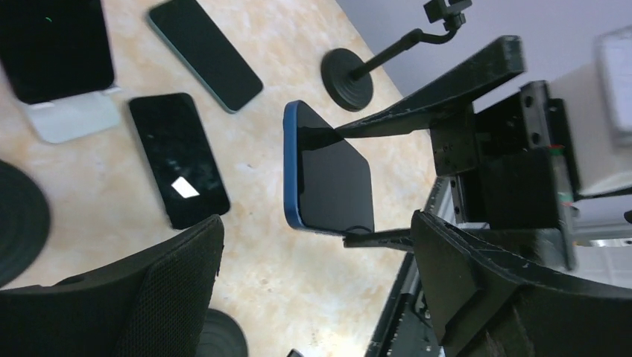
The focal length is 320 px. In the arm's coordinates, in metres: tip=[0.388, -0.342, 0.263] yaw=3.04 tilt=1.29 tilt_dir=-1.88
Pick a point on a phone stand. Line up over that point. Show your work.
Phone stand: at (68, 118)
Where the gripper would land: (305, 224)
Gap right in the picture ~ -0.122 m
Gap up in the picture ~ 0.118 m
Picture right, in the arm's axes = (cos(yaw), sin(yaw)) = (cos(3.04), sin(3.04)) = (-0.995, 0.101)
Picture up, in the arm's axes = (-sin(yaw), cos(yaw)) = (-0.101, -0.995)
Move = gap right * picture right + gap up * picture up = -0.122 * (-0.995, 0.101) + 0.118 * (-0.101, -0.995) = (0.109, -0.130) m
Target = tip + move = (0.388, -0.342) + (0.109, -0.130) = (0.497, -0.472) m
Length of the move = sqrt(0.109**2 + (-0.130)**2) = 0.170 m
Lined up to begin with (within 0.02 m)? 0.170 >= 0.02, so no
